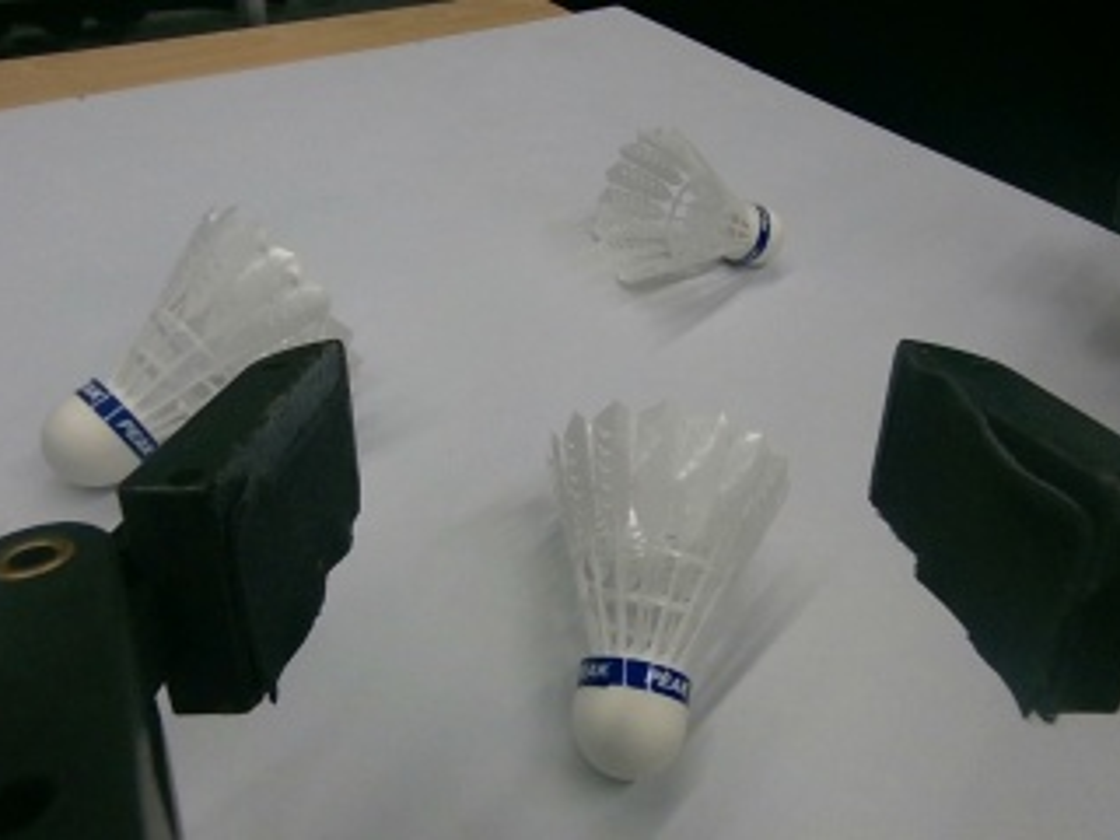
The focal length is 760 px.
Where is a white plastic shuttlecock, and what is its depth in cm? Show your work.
Location: (670, 481)
Edge pixels: (664, 407), (689, 717)
Size in the image = √((689 − 664)² + (717 − 407)²) = 311 px
Actual size ≈ 7.2 cm
Distance = focal length × actual size / size in the image = 760 × 7.2 / 311 = 17.6 cm
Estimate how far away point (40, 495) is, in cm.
20.1
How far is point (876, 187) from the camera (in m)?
0.446
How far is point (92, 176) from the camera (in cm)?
31.1
